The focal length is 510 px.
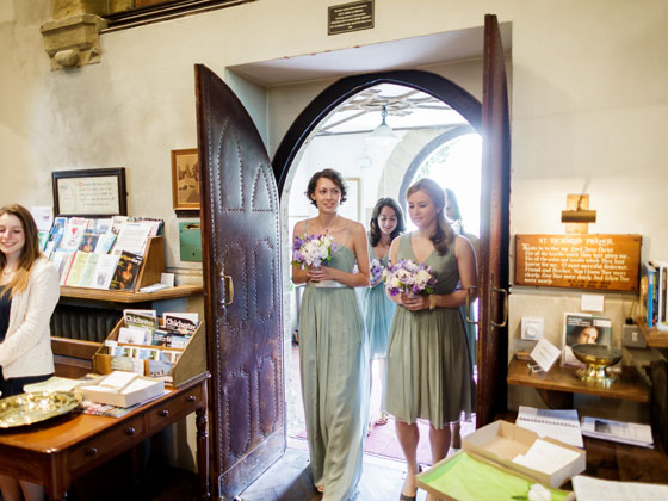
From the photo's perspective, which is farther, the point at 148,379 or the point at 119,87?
the point at 119,87

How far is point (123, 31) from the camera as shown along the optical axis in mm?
3432

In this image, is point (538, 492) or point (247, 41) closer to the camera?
point (538, 492)

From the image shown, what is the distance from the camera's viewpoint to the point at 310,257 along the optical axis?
302 cm

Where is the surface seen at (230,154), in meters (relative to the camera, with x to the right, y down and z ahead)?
(-0.60, -0.56, 2.94)

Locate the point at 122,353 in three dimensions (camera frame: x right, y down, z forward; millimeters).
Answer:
(-1182, 576, 2828)

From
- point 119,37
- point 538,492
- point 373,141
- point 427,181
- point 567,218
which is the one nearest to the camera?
point 538,492

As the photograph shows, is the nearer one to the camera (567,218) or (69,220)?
(567,218)

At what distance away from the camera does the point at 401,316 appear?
2.96m

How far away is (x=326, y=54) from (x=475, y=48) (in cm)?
84

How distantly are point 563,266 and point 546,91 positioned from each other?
33.1 inches

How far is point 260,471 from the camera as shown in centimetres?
339

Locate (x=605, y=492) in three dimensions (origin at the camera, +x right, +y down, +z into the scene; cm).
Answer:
(80, 71, 150)

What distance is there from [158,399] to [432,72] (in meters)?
2.47

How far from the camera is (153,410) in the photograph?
2.48m

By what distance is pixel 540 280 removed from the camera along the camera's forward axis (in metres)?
2.48

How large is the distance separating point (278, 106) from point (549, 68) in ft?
6.18

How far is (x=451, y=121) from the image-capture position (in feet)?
24.4

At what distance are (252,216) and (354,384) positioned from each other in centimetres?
121

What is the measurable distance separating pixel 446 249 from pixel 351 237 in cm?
59

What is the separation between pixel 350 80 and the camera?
3.40 metres

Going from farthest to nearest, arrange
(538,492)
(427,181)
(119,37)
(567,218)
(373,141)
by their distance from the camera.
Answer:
1. (373,141)
2. (119,37)
3. (427,181)
4. (567,218)
5. (538,492)

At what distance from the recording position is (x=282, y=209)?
12.2 ft
